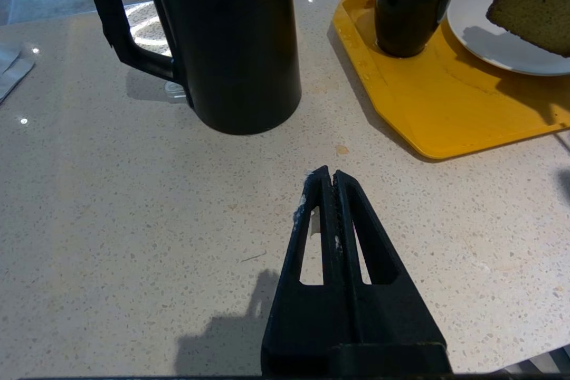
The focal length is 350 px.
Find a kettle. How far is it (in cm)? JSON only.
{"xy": [236, 63], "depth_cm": 31.4}
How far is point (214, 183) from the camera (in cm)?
36.3
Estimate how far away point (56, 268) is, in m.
0.319
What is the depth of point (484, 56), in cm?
43.2
